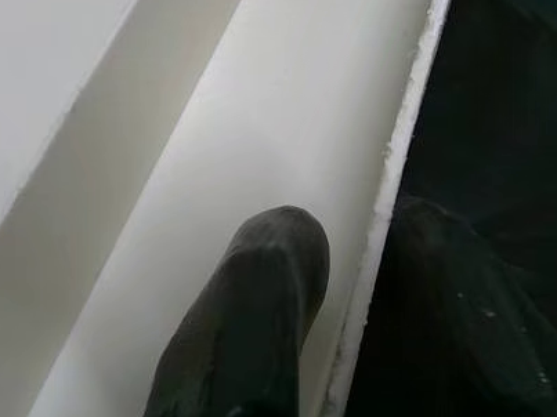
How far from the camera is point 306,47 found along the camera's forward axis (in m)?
0.177

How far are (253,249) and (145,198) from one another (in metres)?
0.092

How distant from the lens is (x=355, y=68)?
167mm

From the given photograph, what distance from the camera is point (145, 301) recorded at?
14.4 cm

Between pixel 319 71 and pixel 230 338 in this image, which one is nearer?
pixel 230 338

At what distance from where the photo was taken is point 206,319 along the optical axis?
0.225ft

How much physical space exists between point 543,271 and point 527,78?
0.048 metres

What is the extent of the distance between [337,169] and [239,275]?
0.080m

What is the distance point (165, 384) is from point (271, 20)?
0.147m

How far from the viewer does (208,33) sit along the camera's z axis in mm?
181

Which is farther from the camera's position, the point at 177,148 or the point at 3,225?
the point at 177,148

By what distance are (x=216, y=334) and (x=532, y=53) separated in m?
0.108

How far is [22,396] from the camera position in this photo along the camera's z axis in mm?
135

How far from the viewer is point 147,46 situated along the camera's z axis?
15.7cm

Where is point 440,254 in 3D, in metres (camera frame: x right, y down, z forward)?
(0.021, 0.006, 0.073)

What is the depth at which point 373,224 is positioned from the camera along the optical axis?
0.094 m

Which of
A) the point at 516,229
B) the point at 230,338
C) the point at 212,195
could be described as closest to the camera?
the point at 230,338

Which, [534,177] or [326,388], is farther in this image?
[534,177]

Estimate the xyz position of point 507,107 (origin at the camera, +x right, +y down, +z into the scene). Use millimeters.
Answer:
(52, -23, 125)

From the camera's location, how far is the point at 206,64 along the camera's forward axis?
0.599 feet

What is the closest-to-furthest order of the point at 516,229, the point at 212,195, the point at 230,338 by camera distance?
1. the point at 230,338
2. the point at 516,229
3. the point at 212,195

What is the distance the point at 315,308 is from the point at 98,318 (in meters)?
0.083

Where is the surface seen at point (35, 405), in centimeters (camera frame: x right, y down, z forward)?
(-5.9, 4.8, 13.8)
